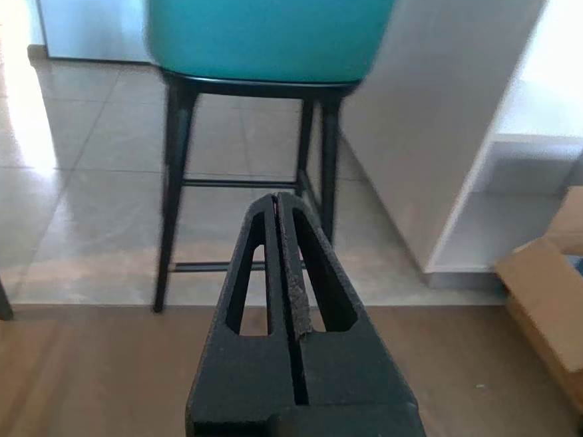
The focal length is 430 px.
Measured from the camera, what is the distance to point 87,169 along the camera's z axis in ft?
4.663

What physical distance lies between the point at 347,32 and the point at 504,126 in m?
0.414

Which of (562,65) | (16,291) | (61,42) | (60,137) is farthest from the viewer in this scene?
(61,42)

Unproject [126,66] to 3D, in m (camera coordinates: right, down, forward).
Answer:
(-0.911, -0.844, 2.280)

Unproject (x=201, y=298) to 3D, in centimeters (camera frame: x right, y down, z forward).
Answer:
(-22.3, 20.0, 104.1)

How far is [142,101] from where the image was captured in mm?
1937

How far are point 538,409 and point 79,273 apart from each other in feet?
3.570

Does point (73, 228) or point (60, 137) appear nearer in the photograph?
point (73, 228)

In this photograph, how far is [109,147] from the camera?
61.73 inches

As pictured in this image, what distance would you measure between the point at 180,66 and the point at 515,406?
0.948 metres

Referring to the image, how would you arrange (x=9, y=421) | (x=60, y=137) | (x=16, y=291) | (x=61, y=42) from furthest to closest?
(x=61, y=42), (x=60, y=137), (x=16, y=291), (x=9, y=421)

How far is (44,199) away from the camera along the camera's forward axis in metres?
1.256

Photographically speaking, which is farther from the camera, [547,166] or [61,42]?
[61,42]

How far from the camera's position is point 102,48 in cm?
224.7

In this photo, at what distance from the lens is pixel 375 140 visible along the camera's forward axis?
1407 millimetres

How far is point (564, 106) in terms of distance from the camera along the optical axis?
1.048 metres

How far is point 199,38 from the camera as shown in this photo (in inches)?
24.80

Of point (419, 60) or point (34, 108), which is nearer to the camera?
point (419, 60)

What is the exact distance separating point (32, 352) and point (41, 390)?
9.8 cm

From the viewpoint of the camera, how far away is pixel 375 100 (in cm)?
141.3

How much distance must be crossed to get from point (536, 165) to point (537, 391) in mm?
695

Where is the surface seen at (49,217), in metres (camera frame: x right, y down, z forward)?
(-0.715, -0.004, 1.191)

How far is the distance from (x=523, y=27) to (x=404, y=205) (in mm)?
513
